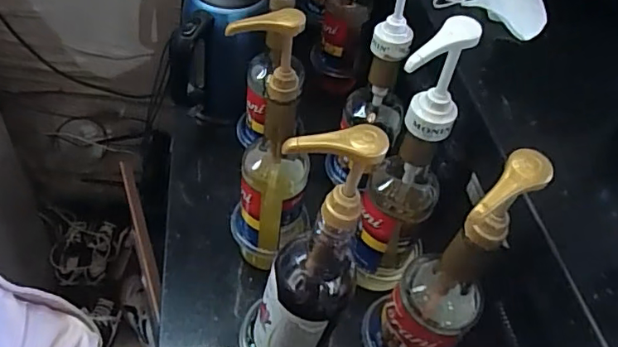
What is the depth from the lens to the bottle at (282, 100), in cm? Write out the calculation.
Opposite edges: (262, 15), (269, 269)
Physical size parallel to the image plane ≈ 28.7 cm
Size in pixels = √((269 − 262)² + (269 − 15)²) = 254 px
Focal length ≈ 520 px
Distance from the camera = focal length × physical size / size in pixels = 520 × 28.7 / 254 = 58.8 cm
